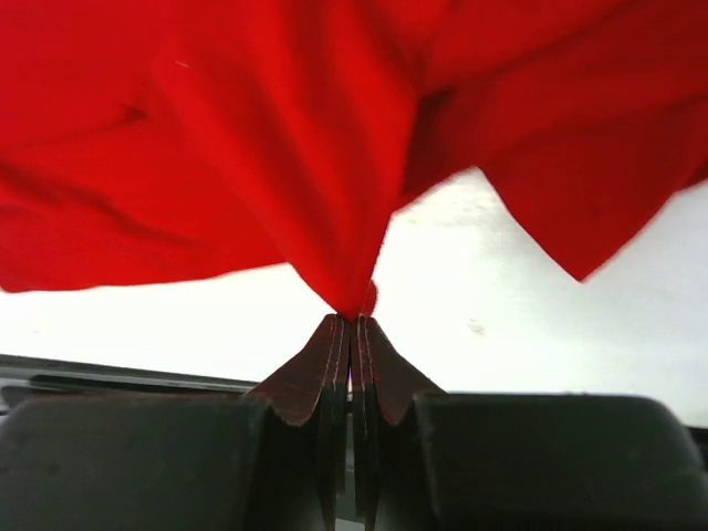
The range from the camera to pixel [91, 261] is 33.7 centimetres.
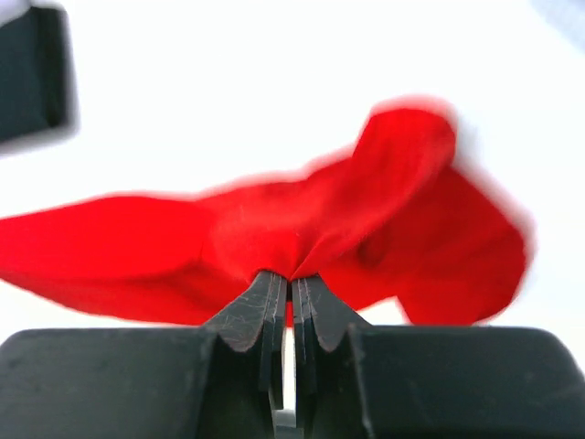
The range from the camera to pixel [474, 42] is 37.8 centimetres.
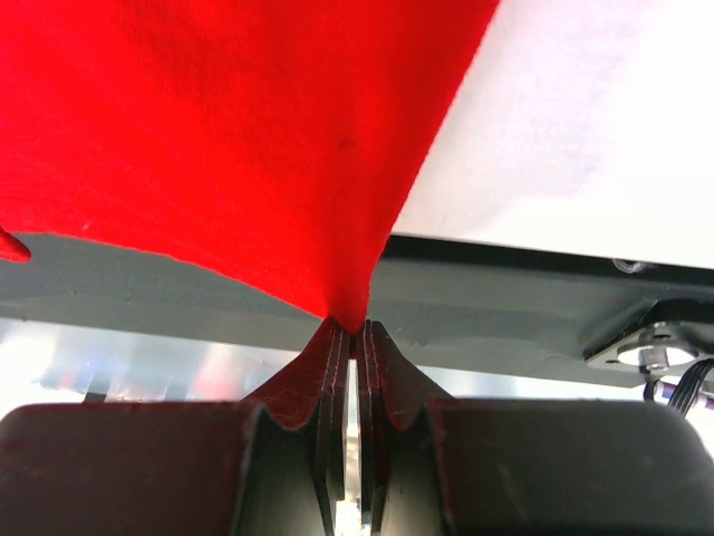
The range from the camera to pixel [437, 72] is 8.0 centimetres.
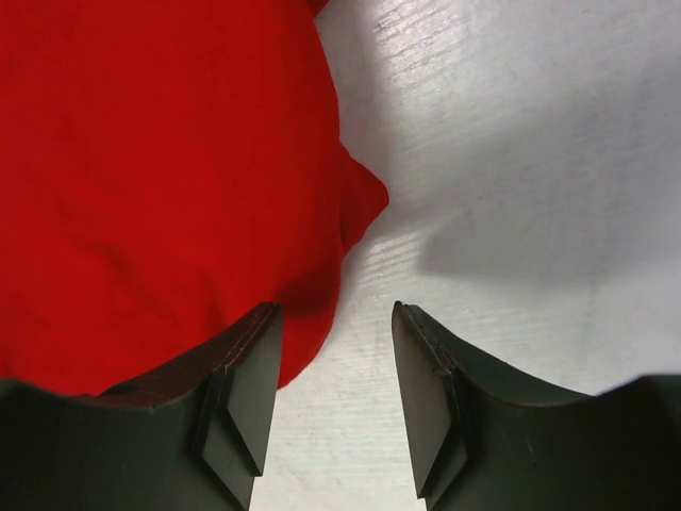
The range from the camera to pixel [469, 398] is 6.8 centimetres.
